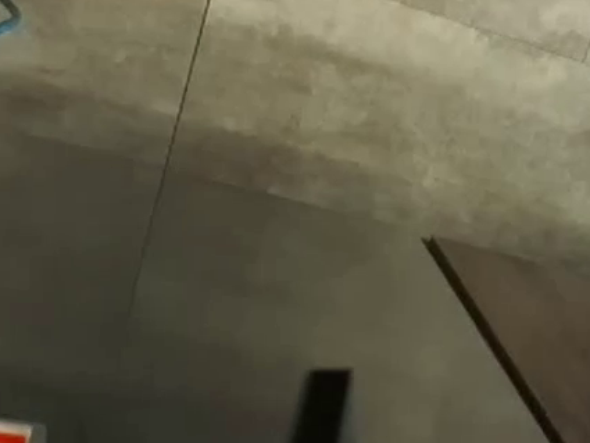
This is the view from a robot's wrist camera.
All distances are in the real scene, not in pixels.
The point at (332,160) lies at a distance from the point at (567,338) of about 14.4 inches.
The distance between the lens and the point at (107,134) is 45.4 inches.
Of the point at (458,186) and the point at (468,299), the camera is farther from the point at (458,186).
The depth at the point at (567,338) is 37.6 inches.
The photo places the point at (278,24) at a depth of 44.6 inches.
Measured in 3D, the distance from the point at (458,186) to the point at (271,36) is 11.1 inches.
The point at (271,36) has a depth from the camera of 44.7 inches.
